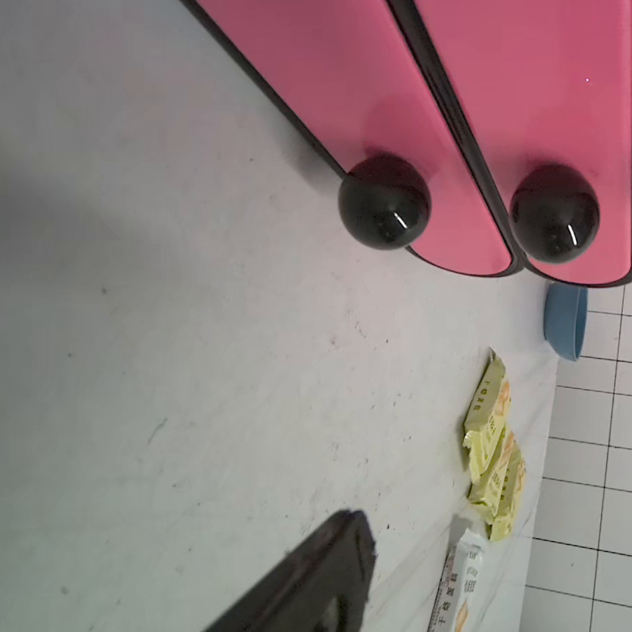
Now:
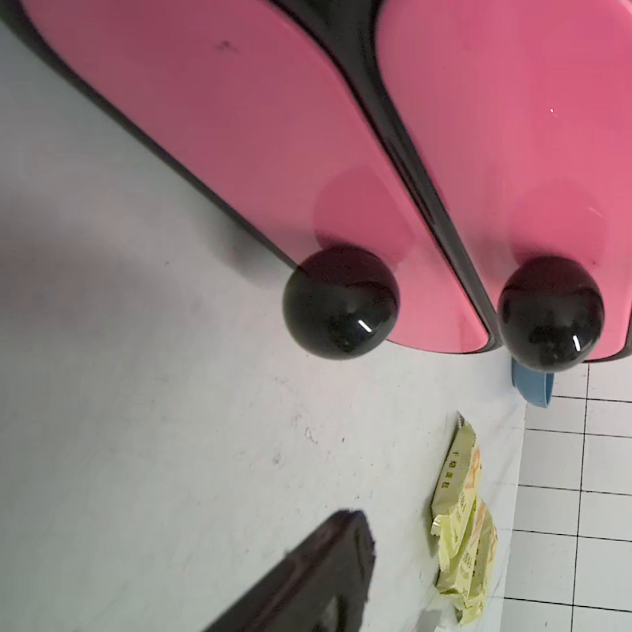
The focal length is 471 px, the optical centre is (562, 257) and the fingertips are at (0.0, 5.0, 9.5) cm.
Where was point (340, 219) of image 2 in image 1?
[384, 132]
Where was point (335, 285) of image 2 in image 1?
[378, 185]
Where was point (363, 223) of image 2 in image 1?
[402, 136]
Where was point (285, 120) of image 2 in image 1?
[336, 29]
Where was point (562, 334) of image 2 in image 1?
[562, 229]
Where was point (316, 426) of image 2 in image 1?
[365, 322]
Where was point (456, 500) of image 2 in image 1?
[486, 421]
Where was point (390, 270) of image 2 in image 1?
[424, 181]
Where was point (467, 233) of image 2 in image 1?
[487, 146]
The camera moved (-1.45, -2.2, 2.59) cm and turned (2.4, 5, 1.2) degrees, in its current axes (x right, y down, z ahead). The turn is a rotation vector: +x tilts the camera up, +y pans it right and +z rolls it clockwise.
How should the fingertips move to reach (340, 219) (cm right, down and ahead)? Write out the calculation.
Match in image 1: (384, 132)
Lens distortion: small, but non-square pixels can throw off triangulation
Depth by eye ≈ 11.0 cm
Right of the camera = (x − centre x) × depth / focal length = (340 − 562) × 11.0 / 471 = -5.2 cm
Down from the camera = (y − centre y) × depth / focal length = (219 − 257) × 11.0 / 471 = -0.9 cm
From the fingertips = (right, down, depth) − fingertips = (-5.2, -0.9, 11.0) − (0.0, 5.0, 9.5) = (-5.2, -5.9, 1.5) cm
Between the fingers? no
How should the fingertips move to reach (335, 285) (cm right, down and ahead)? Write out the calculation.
Match in image 1: (378, 185)
Lens distortion: small, but non-square pixels can throw off triangulation
Depth by eye ≈ 11.6 cm
Right of the camera = (x − centre x) × depth / focal length = (335 − 562) × 11.6 / 471 = -5.6 cm
Down from the camera = (y − centre y) × depth / focal length = (285 − 257) × 11.6 / 471 = 0.7 cm
From the fingertips = (right, down, depth) − fingertips = (-5.6, 0.7, 11.6) − (0.0, 5.0, 9.5) = (-5.6, -4.3, 2.1) cm
Between the fingers? no
